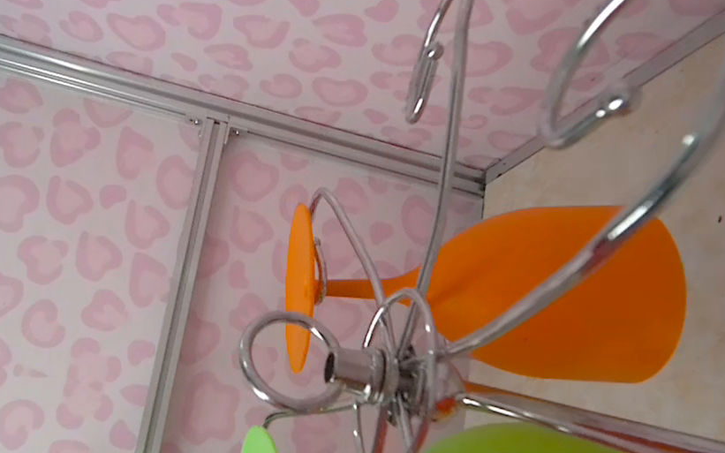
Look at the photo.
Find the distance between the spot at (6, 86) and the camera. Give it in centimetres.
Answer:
74.7
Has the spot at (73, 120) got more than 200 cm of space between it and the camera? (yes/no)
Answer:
no
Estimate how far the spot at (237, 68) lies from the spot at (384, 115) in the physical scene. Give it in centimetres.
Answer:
20.4
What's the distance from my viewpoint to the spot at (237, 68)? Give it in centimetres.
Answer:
75.5
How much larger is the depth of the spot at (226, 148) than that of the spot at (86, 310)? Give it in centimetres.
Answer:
11.2
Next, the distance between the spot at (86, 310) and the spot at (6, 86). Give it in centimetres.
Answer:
31.1
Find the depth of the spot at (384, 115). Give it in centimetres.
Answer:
81.9
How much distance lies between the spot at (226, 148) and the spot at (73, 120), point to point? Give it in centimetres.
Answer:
21.5
